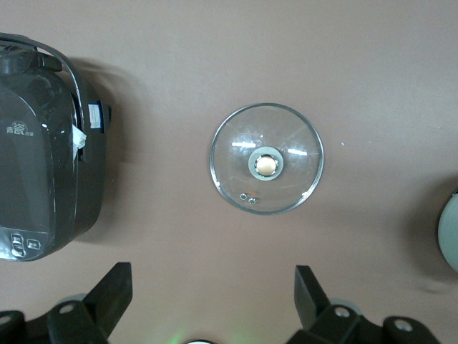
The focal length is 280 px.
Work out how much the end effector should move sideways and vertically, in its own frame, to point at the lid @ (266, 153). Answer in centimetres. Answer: 8.0 cm to the right / 7.0 cm up
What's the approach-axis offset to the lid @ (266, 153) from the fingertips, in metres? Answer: about 0.396 m
